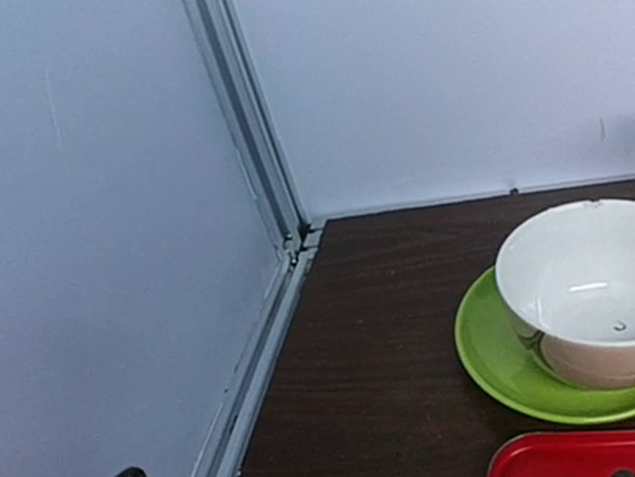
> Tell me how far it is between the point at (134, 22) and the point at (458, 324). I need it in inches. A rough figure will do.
Around 12 inches.
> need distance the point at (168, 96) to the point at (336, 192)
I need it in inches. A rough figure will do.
Roughly 8 inches.
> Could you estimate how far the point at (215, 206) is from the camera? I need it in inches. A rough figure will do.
17 inches.
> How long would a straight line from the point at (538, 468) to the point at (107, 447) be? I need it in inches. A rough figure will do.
9 inches or so.
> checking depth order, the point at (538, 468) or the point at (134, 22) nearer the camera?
That would be the point at (538, 468).
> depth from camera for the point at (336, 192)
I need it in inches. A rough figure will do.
It's roughly 21 inches from the lens.
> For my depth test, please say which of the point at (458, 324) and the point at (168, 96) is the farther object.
The point at (168, 96) lies farther out.
